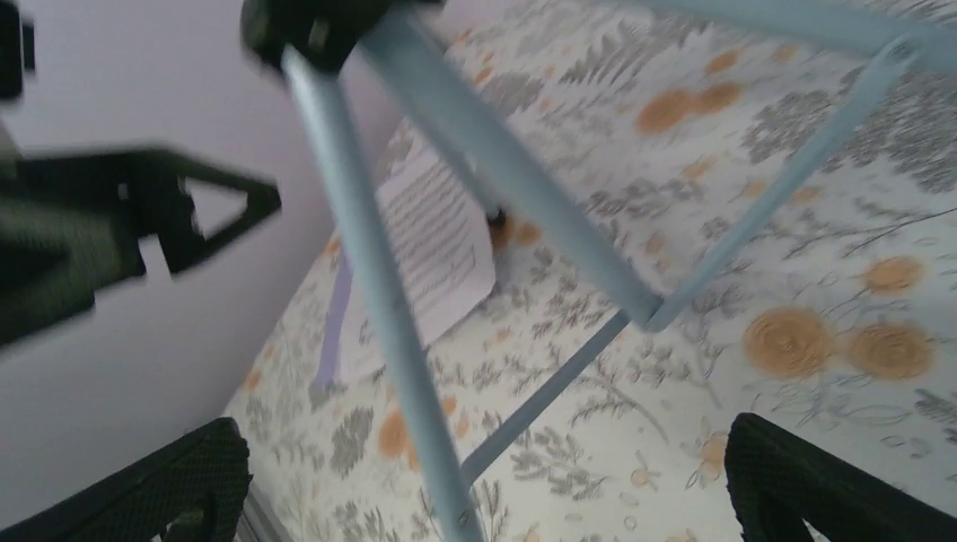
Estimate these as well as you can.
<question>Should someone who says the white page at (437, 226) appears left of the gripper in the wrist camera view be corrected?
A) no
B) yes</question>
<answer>A) no</answer>
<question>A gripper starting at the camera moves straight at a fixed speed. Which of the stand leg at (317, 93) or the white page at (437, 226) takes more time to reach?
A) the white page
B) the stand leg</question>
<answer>A) the white page</answer>
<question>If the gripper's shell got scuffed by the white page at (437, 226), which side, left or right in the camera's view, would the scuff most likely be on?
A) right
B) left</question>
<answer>B) left</answer>
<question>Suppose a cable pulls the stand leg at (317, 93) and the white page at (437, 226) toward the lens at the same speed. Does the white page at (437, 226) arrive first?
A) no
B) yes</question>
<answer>A) no</answer>
